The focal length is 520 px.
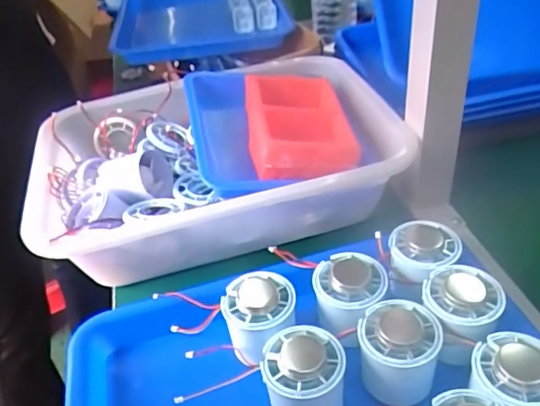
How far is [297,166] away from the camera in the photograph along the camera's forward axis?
1.588ft

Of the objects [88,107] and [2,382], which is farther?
[2,382]

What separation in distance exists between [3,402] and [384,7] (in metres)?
0.902

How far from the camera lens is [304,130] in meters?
0.542

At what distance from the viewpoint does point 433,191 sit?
0.512 meters

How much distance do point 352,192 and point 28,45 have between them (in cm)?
48.2

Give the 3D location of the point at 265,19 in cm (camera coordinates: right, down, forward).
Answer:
(-0.7, -26.7, 76.1)

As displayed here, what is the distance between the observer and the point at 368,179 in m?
0.464

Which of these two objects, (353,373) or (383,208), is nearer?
(353,373)

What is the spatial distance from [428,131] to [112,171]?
0.301 meters

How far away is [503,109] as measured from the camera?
57.7cm

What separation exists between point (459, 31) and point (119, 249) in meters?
0.321

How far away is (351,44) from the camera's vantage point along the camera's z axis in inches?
28.87

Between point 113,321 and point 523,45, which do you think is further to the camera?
point 523,45

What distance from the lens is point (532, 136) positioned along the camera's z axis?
23.84 inches

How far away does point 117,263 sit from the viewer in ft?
1.478

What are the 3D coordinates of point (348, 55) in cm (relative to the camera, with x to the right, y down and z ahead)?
(10.4, -19.5, 68.9)

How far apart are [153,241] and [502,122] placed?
0.409m

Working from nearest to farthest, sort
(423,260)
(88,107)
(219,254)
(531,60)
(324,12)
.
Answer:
1. (423,260)
2. (219,254)
3. (531,60)
4. (88,107)
5. (324,12)

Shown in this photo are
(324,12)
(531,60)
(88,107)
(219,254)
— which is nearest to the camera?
(219,254)

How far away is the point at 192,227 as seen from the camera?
0.435 metres

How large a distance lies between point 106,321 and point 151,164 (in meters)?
0.166

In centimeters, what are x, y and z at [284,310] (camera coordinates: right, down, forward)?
(1.1, 7.8, 38.1)
